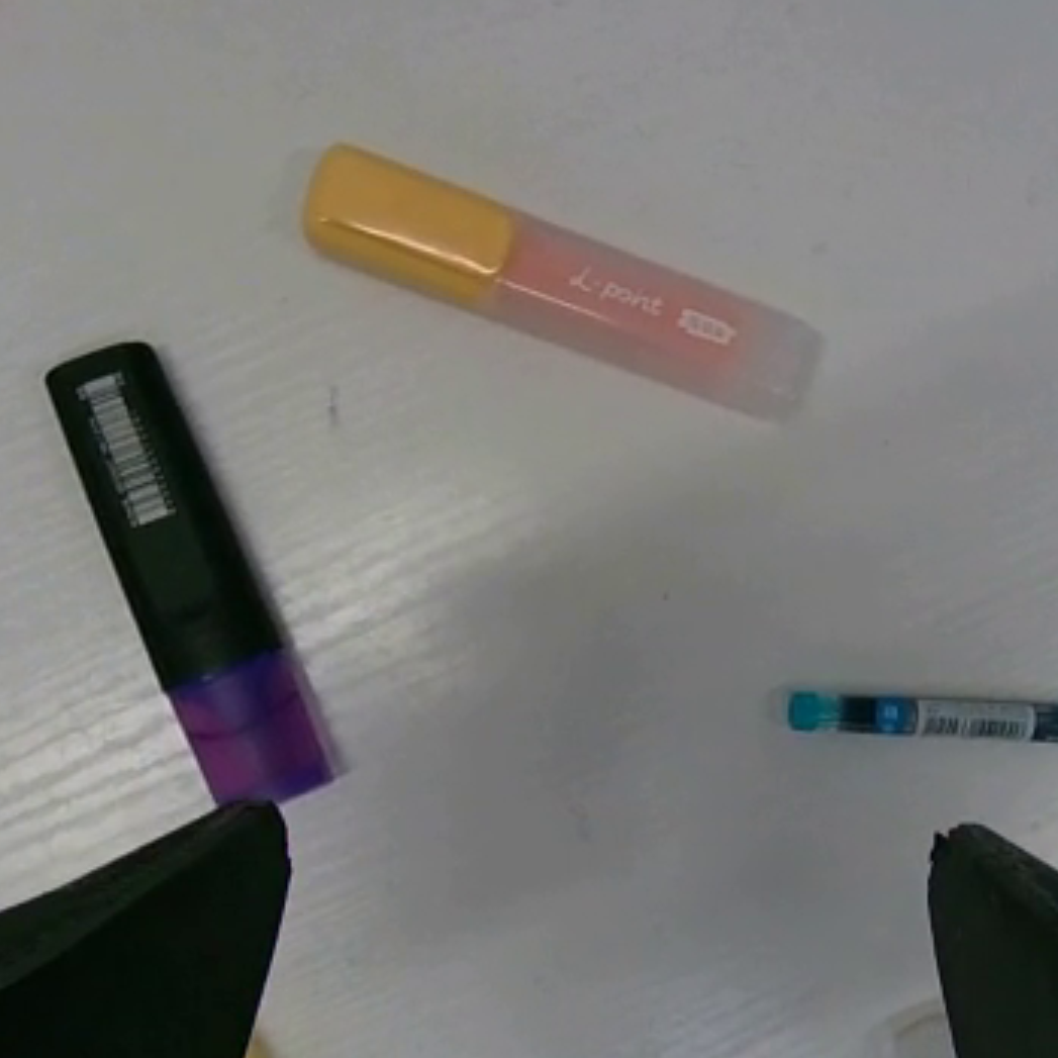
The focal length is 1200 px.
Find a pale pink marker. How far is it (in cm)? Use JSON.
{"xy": [401, 225], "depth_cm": 25.6}
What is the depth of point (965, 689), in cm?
29.4
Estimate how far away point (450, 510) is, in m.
0.274
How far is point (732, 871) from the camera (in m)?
0.290
